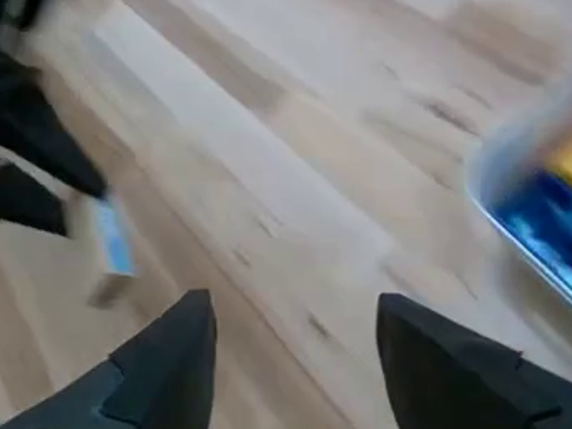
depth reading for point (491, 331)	12 inches
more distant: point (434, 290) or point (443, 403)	point (434, 290)
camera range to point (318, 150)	15 inches
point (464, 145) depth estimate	13 inches
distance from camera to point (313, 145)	15 inches
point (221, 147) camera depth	17 inches
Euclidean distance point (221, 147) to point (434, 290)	8 inches
